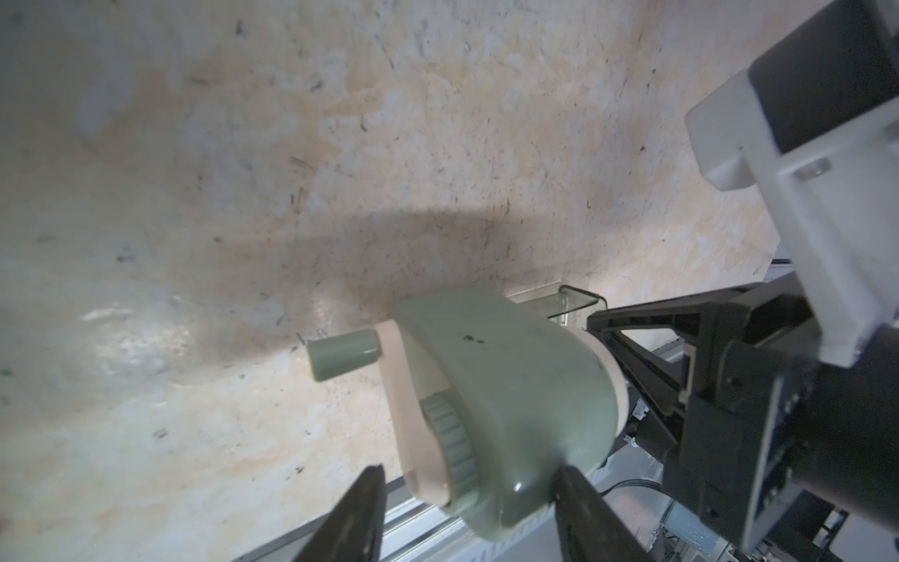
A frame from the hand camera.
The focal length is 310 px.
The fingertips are 62 millimeters off the work surface.
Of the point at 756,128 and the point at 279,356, the point at 279,356 is lower.
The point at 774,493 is 116 millimeters above the work surface.
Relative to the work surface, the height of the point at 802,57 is 83 millimeters.
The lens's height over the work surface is 116 millimeters.
